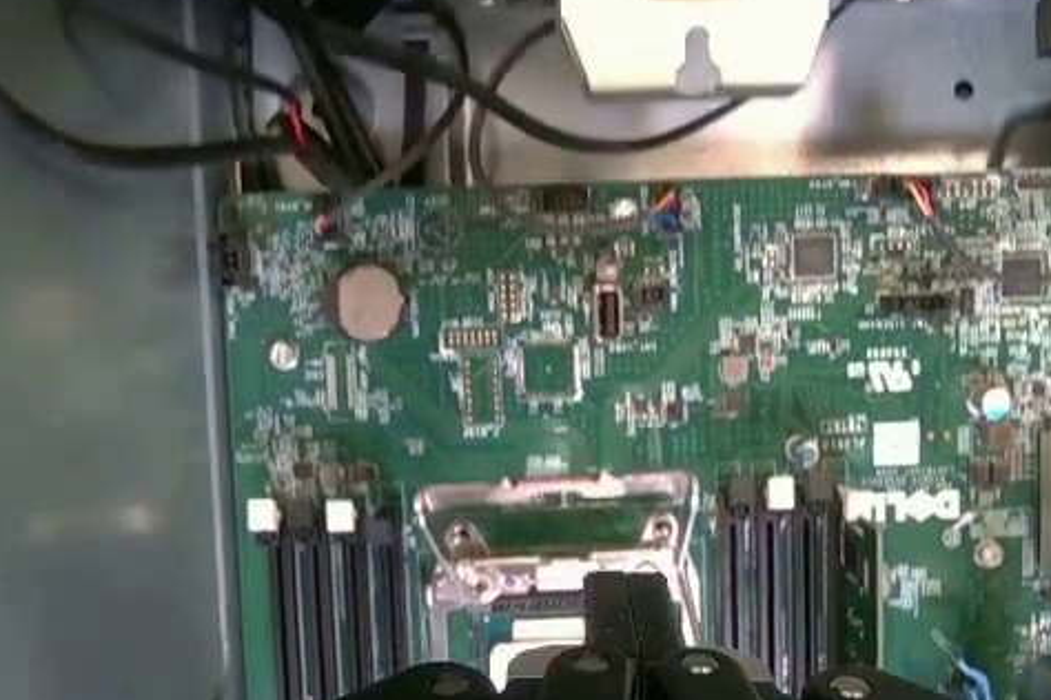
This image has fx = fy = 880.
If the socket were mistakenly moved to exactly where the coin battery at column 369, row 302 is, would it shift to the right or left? Left
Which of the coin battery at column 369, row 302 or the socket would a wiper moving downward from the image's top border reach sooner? The coin battery
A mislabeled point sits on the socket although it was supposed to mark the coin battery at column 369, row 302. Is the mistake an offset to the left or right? Right
